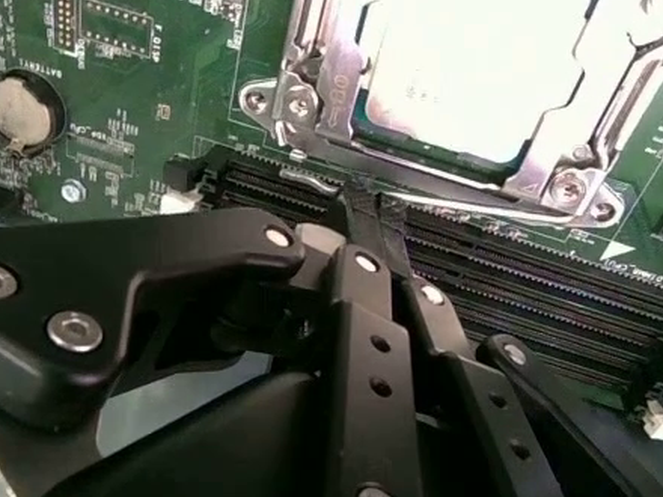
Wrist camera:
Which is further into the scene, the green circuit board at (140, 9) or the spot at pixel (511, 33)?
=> green circuit board at (140, 9)
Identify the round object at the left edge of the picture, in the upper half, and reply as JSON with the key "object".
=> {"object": "coin cell battery"}
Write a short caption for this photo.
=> Robot gripper reaching over a computer motherboard
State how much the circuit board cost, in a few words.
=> Can't tell the price from the photo
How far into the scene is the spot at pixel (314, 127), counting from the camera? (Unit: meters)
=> 0.153
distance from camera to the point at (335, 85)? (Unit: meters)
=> 0.144
